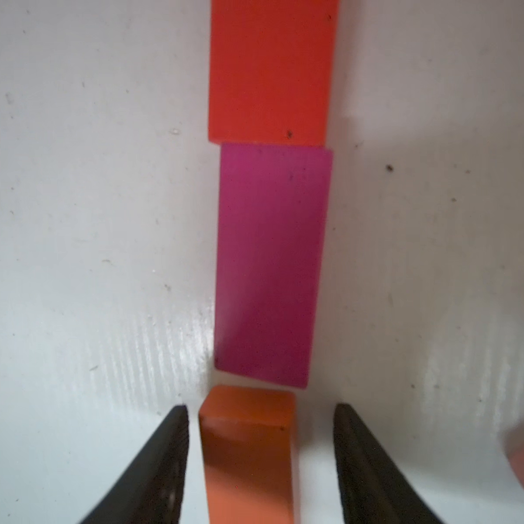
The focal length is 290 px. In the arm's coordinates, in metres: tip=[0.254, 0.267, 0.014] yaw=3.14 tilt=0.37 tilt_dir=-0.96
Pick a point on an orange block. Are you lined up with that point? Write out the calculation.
Orange block: at (246, 454)
Going straight down, the gripper lands at: (258, 425)
Gap right in the picture ≈ -0.002 m
Gap up in the picture ≈ -0.005 m
Picture right, in the arm's axes = (cos(yaw), sin(yaw)) = (cos(3.14), sin(3.14)) = (-1.000, 0.002)
Picture up, in the arm's axes = (-sin(yaw), cos(yaw)) = (-0.002, -1.000)
Move = gap right × picture right + gap up × picture up = -0.002 × (-1.000, 0.002) + (-0.005) × (-0.002, -1.000) = (0.002, 0.005) m
New position = tip + move = (0.254, 0.267) + (0.002, 0.005) = (0.256, 0.272) m
Length of the move = √(0.002² + 0.005²) = 0.005 m
Lined up (within 0.02 m)? 0.005 < 0.02, so yes
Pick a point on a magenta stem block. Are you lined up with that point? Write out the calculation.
Magenta stem block: at (269, 263)
Going straight down, the gripper lands at: (258, 425)
Gap right in the picture ≈ 0.004 m
Gap up in the picture ≈ 0.050 m
Picture right, in the arm's axes = (cos(yaw), sin(yaw)) = (cos(3.14), sin(3.14)) = (-1.000, 0.002)
Picture up, in the arm's axes = (-sin(yaw), cos(yaw)) = (-0.002, -1.000)
Move = gap right × picture right + gap up × picture up = 0.004 × (-1.000, 0.002) + 0.050 × (-0.002, -1.000) = (-0.004, -0.050) m
New position = tip + move = (0.254, 0.267) + (-0.004, -0.050) = (0.250, 0.217) m
Length of the move = √((-0.004)² + (-0.050)²) = 0.050 m
Lined up (within 0.02 m)? 0.050 ≥ 0.02, so no
